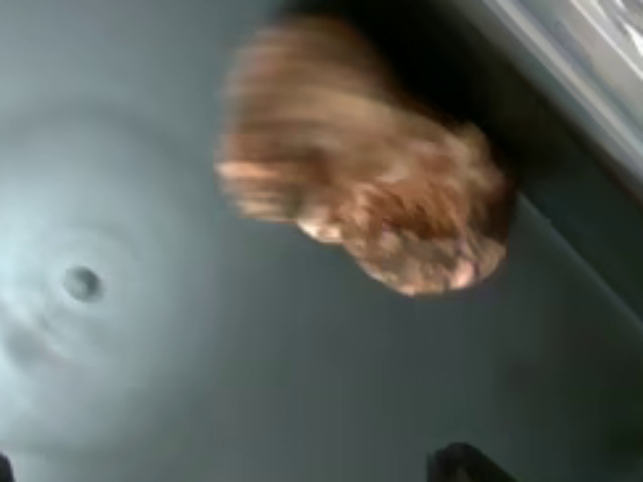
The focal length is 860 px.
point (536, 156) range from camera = 16.9 centimeters
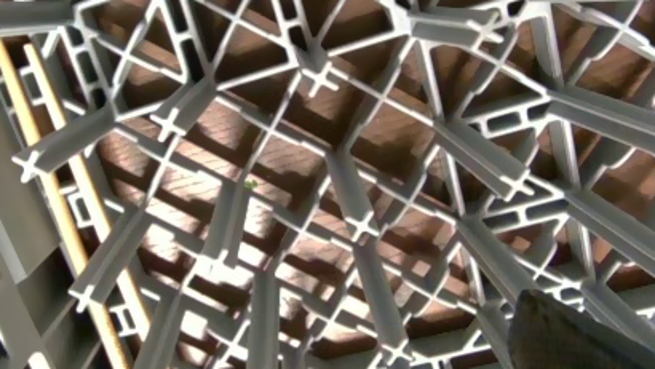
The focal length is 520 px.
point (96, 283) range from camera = 19.5 centimeters
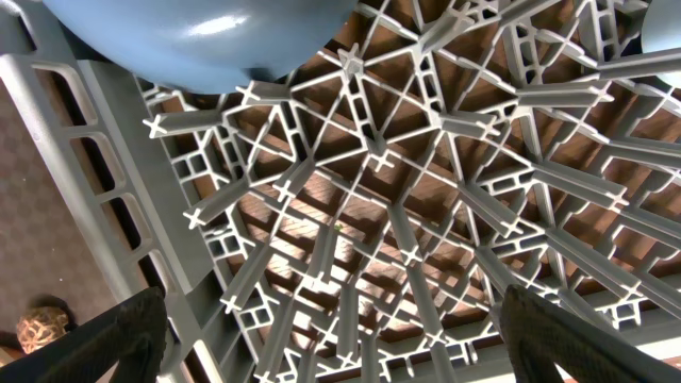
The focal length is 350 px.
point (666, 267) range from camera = 26.4 centimeters
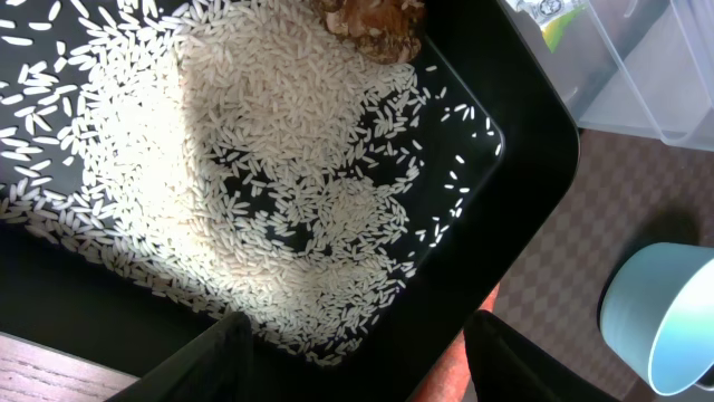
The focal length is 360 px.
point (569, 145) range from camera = 17.5 centimeters
